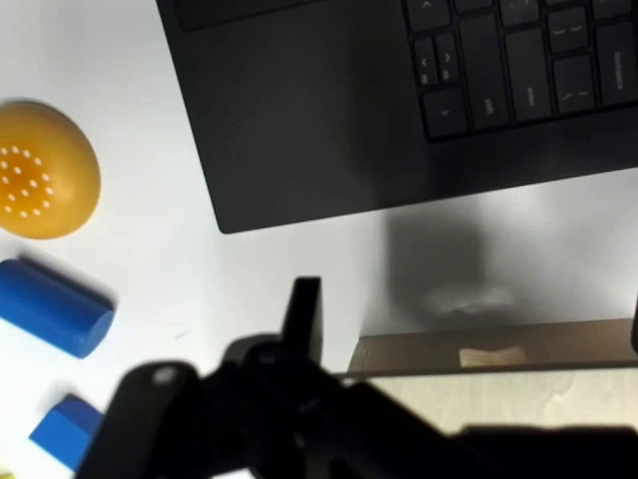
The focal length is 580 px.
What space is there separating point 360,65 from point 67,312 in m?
0.193

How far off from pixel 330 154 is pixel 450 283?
8.7 cm

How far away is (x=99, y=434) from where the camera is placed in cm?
9.7

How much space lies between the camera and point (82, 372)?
347 millimetres

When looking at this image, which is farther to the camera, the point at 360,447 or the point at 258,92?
the point at 258,92

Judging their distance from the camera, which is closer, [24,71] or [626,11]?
[626,11]

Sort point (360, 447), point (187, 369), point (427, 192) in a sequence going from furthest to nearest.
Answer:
point (427, 192) > point (187, 369) > point (360, 447)

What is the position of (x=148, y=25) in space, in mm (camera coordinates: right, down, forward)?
(-79, -100, 278)

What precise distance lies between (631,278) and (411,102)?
0.443 ft

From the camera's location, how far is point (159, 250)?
313mm

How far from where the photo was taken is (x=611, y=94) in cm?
23.1

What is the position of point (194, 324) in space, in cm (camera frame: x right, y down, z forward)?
(-6.7, 4.6, 32.2)

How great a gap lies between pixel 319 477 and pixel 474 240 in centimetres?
19.8

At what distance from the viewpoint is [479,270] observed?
0.922 feet

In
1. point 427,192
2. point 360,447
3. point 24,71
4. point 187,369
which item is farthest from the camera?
point 24,71

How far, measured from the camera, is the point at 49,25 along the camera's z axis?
0.945ft

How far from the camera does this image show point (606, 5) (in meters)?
0.220

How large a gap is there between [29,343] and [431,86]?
0.267 meters

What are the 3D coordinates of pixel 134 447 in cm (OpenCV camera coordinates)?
(-2.8, 3.2, 9.3)

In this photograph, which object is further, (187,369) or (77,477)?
(187,369)

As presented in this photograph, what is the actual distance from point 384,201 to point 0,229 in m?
0.210

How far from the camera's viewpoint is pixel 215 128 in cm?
27.4

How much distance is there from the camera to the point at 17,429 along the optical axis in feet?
1.213
